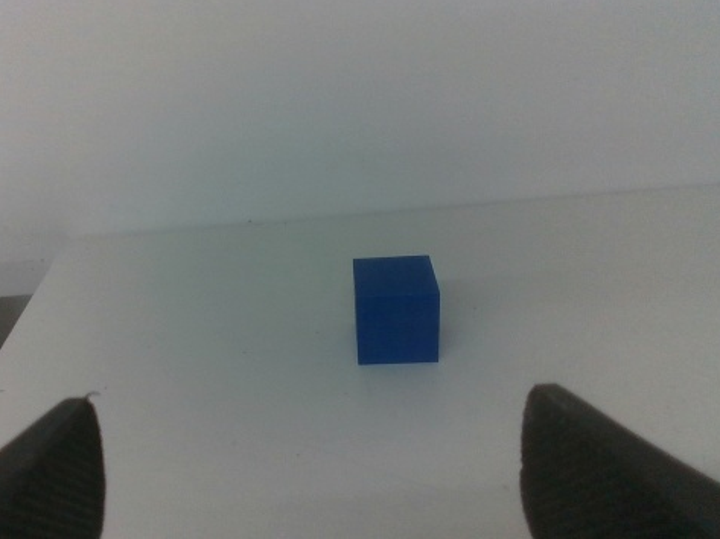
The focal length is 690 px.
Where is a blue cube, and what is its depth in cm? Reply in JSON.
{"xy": [396, 285], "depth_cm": 41.1}
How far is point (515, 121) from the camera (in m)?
0.601
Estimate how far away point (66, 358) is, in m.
0.471
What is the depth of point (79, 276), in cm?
57.8
